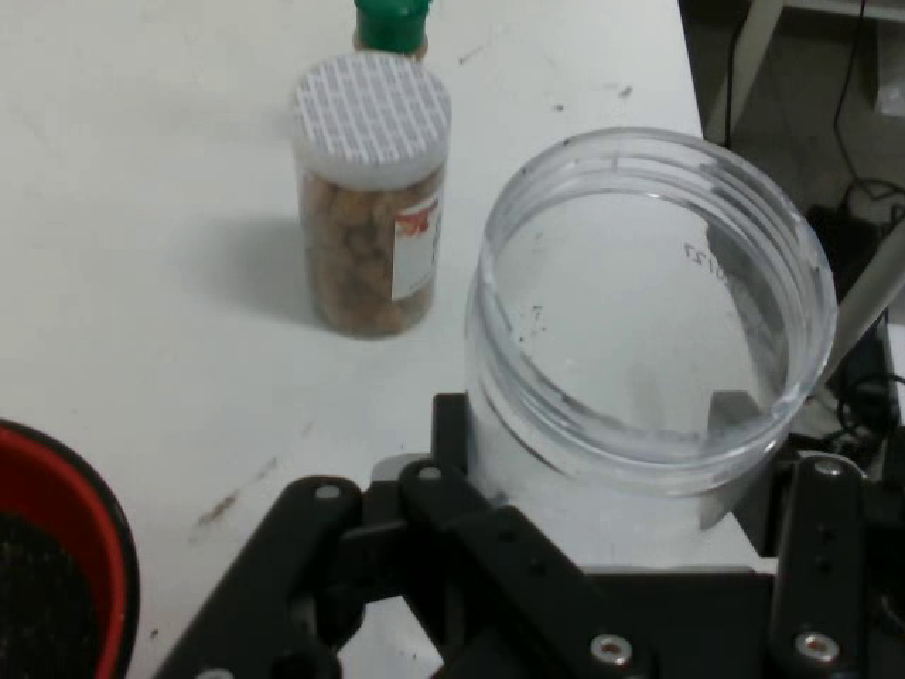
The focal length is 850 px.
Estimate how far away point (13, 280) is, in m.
0.419
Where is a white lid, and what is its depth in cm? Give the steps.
Pixel: (372, 112)
Opposite edges: (294, 120), (450, 120)
Apparent size = 450 - 294 = 156 px
Physical size ~ 6.0 cm
Depth = focal length * physical size / apparent size = 850 * 6.0 / 156 = 32.7 cm
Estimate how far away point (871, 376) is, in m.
1.060
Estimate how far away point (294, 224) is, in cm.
45.5
